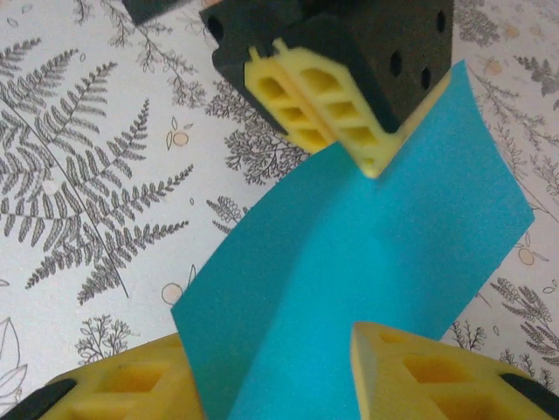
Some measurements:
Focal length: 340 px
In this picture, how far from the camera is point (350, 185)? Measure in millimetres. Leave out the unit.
124
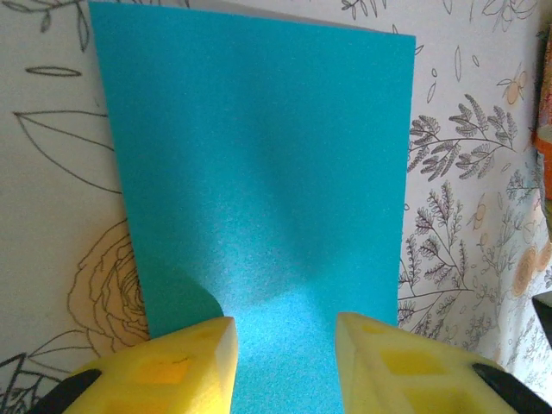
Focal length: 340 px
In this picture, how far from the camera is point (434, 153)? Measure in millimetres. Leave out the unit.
135
